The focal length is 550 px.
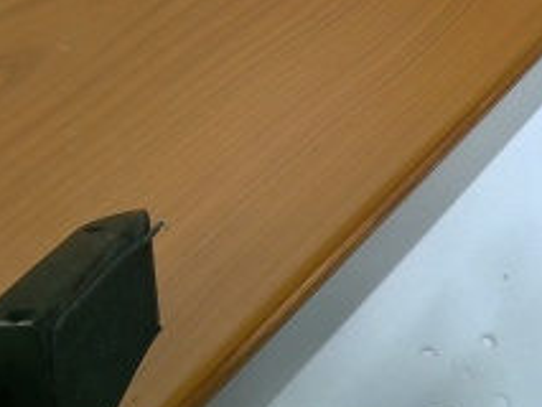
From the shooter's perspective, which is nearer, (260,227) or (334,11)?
(260,227)

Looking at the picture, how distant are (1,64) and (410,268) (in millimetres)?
142

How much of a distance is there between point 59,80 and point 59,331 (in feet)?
0.425

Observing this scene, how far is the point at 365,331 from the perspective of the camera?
0.134 m

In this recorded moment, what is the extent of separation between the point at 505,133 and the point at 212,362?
0.351 feet

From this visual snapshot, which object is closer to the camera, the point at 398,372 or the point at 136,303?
the point at 136,303

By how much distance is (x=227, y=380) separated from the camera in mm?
123

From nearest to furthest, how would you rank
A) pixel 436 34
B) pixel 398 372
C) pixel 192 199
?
pixel 398 372, pixel 192 199, pixel 436 34

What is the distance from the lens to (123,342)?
85 millimetres

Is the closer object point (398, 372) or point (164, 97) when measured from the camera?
point (398, 372)

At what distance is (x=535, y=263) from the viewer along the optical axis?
14.0cm

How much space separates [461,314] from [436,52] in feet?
0.286

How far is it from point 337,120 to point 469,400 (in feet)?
0.279

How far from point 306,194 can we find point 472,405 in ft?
0.222

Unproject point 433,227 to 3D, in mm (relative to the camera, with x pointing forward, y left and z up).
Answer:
(147, -44, -7)

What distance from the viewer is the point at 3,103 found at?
0.174 meters

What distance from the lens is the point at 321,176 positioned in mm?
154

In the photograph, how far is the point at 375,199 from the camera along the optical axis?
0.491 ft

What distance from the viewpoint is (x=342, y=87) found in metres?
0.170

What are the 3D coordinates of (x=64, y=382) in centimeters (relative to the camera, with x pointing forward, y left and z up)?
(6.8, 2.5, -2.2)

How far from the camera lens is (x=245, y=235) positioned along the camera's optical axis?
5.78 inches

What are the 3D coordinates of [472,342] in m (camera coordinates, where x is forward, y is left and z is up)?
(0.131, -0.049, -0.034)

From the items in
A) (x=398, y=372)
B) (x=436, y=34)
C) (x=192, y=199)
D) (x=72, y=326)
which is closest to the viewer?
(x=72, y=326)
